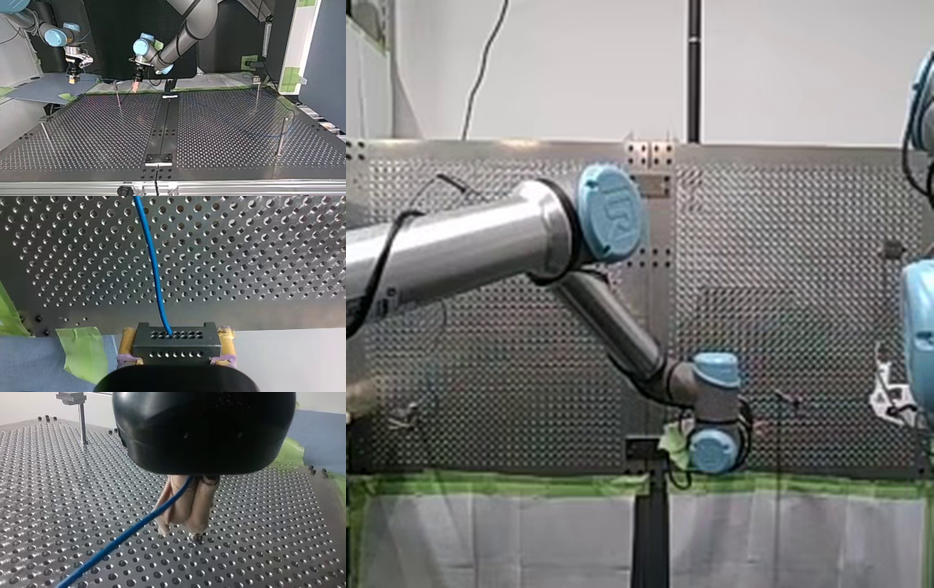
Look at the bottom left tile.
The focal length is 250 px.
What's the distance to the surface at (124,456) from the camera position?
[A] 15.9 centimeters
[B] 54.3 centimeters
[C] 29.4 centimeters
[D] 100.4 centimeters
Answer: [B]
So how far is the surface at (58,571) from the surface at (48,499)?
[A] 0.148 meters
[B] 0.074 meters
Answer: [A]
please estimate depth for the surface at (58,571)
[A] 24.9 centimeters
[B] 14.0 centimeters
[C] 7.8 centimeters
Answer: [A]
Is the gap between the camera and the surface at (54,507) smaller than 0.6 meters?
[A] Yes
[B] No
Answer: [A]
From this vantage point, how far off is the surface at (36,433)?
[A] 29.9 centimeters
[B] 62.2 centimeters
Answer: [B]
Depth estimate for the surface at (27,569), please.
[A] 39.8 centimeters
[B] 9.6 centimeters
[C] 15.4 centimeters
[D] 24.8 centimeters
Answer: [D]
